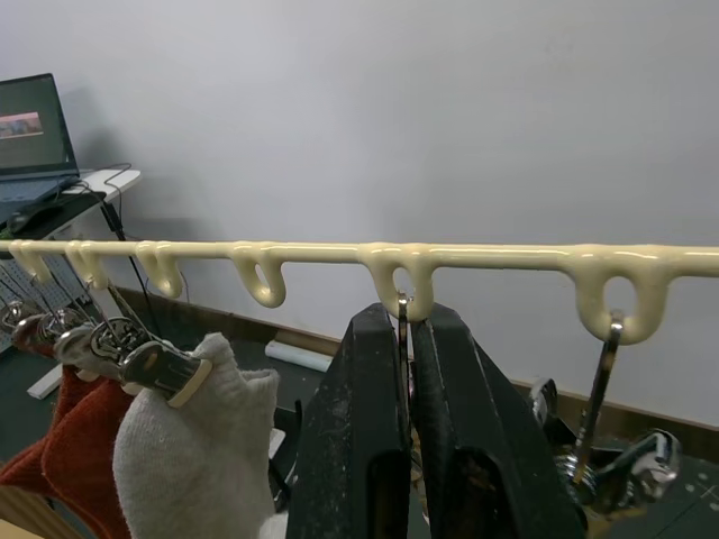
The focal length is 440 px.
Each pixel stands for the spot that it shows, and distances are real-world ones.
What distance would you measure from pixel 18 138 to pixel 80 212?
34.5 centimetres

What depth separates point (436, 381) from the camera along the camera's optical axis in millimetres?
71

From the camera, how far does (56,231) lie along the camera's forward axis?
87.4 cm

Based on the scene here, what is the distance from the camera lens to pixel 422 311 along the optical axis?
0.089 metres

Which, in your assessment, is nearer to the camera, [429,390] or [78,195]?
[429,390]

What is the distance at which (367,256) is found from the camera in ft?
0.315

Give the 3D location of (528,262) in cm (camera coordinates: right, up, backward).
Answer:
(3.2, 0.1, -8.5)

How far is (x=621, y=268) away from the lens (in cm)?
8.0

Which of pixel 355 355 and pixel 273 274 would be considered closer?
pixel 355 355

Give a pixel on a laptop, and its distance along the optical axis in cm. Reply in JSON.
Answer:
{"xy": [32, 133], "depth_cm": 102.9}

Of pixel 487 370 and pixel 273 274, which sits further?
pixel 273 274

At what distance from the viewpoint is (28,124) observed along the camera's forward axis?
1.024m

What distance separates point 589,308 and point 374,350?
0.045 m

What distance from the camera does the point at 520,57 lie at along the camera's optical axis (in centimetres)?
67.7

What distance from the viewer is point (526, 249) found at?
3.36 inches

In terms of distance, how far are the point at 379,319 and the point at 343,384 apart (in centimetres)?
1.8

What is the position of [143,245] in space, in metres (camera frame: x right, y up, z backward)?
(-0.063, 0.006, -0.126)

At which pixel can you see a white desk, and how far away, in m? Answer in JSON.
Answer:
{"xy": [115, 180], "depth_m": 0.998}
